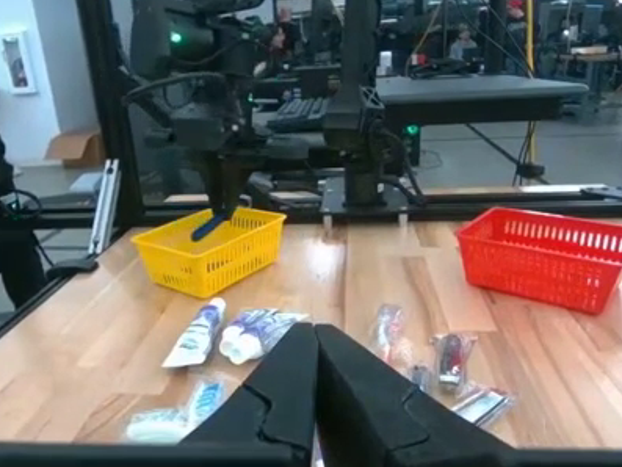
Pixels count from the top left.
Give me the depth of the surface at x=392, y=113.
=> roughly 41.3 inches
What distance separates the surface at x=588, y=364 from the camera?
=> roughly 15.9 inches
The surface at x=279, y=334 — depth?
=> roughly 16.7 inches
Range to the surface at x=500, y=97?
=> roughly 41.3 inches
